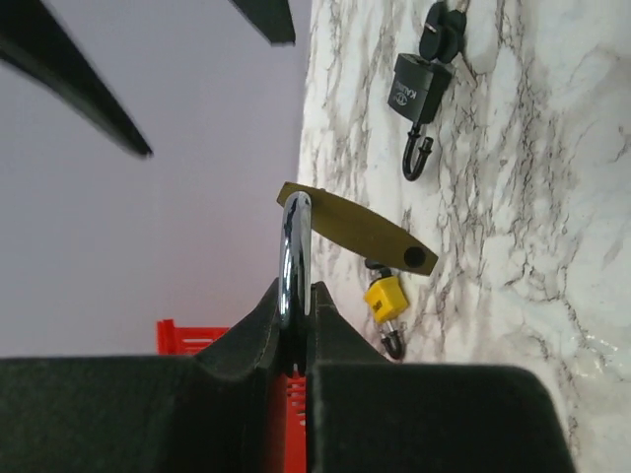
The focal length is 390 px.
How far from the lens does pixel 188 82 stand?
57.7cm

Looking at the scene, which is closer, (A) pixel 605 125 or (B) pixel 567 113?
(A) pixel 605 125

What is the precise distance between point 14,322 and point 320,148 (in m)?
0.535

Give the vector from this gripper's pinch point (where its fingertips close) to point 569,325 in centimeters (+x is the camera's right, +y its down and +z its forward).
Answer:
(17.0, 3.6, 10.0)

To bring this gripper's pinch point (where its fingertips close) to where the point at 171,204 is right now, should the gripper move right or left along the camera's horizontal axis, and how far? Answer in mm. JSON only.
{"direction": "left", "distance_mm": 232}

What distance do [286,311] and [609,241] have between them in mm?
218

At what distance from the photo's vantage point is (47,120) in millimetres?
517

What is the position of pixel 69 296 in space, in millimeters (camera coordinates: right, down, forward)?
(-391, 86, 602)

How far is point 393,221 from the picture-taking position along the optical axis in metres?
0.426

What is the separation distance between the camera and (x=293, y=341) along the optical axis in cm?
8.8

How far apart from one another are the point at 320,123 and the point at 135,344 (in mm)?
493

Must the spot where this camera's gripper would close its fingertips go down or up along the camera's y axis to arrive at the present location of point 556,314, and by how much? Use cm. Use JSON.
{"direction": "down", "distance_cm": 3.1}

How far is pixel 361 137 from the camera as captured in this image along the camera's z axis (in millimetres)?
482

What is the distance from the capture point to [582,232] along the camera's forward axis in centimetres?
24.0

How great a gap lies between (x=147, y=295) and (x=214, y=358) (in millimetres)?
643

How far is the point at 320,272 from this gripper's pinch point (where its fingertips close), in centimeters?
46.3

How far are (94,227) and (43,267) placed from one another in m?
0.093

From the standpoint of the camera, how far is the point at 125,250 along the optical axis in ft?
2.023

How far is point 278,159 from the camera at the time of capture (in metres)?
0.675

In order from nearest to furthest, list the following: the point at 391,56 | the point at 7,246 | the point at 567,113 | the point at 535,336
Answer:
the point at 567,113 < the point at 535,336 < the point at 391,56 < the point at 7,246

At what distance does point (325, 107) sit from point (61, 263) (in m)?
0.464

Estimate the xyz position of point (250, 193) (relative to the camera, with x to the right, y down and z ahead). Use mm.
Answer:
(-117, -83, 675)

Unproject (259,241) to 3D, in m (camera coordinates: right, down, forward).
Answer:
(-0.107, 0.001, 0.713)

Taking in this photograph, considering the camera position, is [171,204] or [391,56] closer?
[391,56]

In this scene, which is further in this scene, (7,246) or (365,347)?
(7,246)

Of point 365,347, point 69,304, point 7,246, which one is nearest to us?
point 365,347

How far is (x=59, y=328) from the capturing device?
611mm
